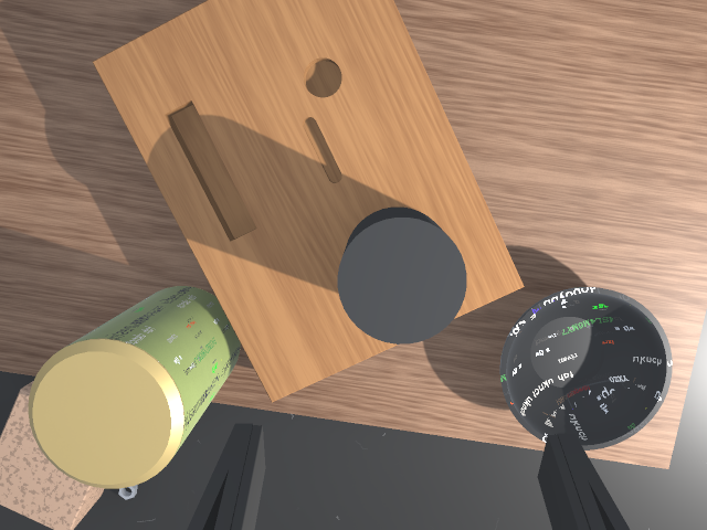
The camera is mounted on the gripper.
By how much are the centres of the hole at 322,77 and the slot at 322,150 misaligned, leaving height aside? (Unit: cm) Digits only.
3.5
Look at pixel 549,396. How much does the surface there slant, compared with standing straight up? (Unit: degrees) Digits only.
45
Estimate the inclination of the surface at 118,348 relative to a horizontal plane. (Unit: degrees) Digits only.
45
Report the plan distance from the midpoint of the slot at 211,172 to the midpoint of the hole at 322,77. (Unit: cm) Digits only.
7.3
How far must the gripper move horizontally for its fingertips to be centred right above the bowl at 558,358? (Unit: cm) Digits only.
12.1
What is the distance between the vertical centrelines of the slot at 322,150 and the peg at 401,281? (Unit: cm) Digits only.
6.7
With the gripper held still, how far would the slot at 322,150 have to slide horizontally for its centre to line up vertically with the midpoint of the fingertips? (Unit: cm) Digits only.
6.9
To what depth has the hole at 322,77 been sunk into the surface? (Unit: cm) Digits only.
1.0
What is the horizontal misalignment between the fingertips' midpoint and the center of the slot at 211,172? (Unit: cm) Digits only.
10.2
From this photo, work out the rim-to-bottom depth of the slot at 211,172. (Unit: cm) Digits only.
1.1
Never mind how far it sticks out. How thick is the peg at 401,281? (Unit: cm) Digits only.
5.4
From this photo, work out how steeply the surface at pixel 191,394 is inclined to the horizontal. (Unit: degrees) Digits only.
90
